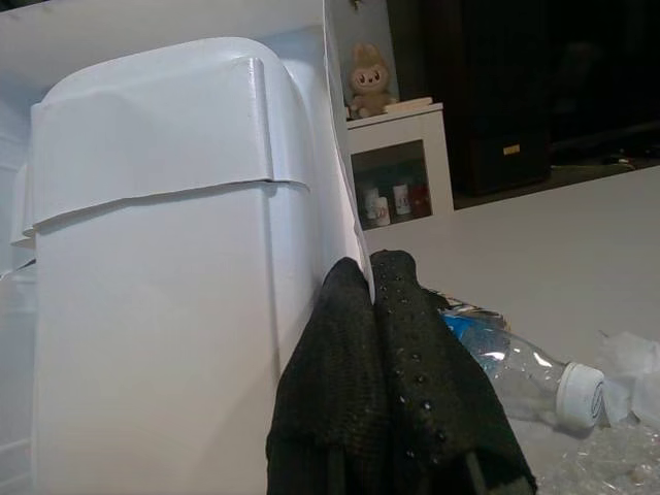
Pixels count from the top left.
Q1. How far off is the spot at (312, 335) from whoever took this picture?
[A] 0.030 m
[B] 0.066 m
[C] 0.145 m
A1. [B]

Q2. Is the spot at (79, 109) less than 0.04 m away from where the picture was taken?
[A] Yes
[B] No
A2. [B]

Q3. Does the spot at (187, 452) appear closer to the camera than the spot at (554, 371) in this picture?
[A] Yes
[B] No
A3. [A]

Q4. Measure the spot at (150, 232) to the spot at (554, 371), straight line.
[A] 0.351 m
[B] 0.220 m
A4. [B]

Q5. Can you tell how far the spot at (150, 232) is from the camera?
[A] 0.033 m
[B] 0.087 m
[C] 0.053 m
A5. [B]

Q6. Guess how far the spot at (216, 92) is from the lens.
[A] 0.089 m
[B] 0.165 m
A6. [A]

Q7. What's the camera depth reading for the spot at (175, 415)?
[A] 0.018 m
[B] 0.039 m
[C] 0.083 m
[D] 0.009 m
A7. [C]

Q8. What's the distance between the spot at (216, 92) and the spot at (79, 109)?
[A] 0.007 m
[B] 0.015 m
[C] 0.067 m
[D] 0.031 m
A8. [D]

